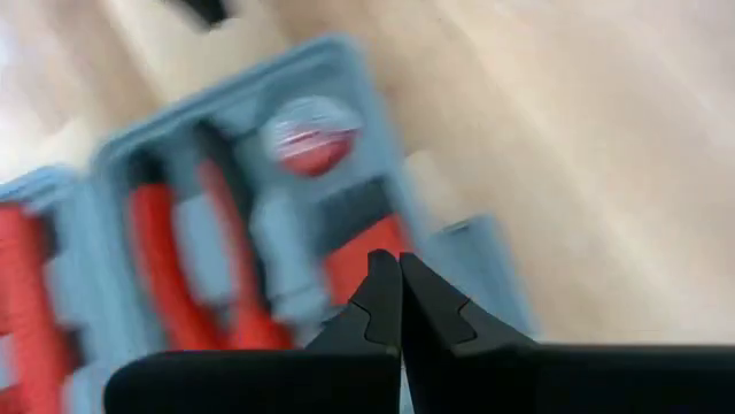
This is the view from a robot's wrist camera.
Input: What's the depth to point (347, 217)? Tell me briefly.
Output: 14.9 cm, roughly.
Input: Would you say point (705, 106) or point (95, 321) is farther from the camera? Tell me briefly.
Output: Farther: point (95, 321)
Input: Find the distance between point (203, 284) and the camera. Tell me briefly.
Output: It's 15.3 cm away.
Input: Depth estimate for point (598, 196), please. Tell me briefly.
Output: I'd say 14.0 cm.
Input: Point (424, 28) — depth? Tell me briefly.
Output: Around 16.0 cm.
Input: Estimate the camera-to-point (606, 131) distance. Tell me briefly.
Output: Estimated at 14.1 cm.
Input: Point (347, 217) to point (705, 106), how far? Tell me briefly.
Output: Somewhere around 13.8 cm.
